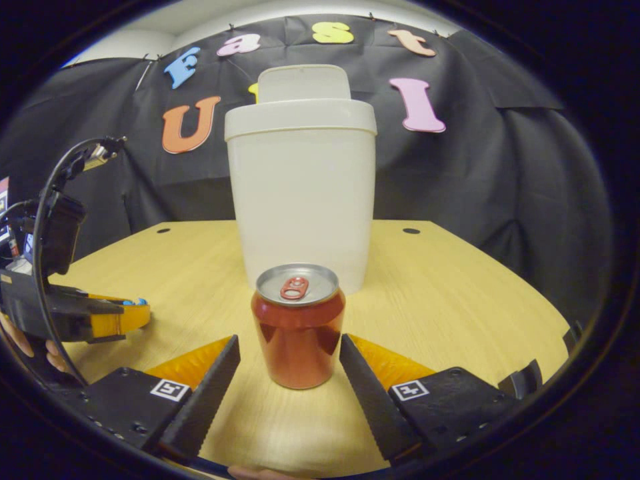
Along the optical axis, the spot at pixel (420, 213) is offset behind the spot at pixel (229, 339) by 584 mm.
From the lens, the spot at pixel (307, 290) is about 129 mm away.
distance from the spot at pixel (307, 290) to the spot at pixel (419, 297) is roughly 222 mm
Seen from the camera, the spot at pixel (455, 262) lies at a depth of 382 mm.
